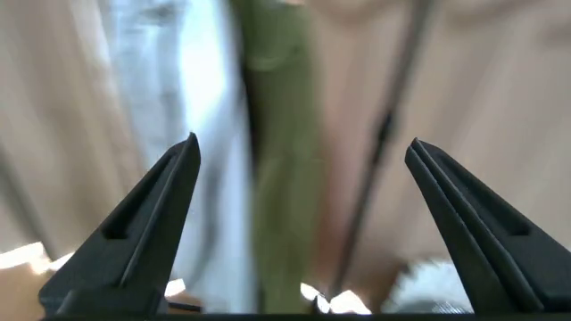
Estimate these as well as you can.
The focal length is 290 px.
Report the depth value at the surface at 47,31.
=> About 0.496 m.
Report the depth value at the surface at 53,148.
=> About 0.658 m.
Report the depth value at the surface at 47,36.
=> About 0.499 m.
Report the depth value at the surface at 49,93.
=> About 0.567 m.
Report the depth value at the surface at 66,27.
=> About 0.492 m.
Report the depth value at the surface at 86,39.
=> About 0.505 m.
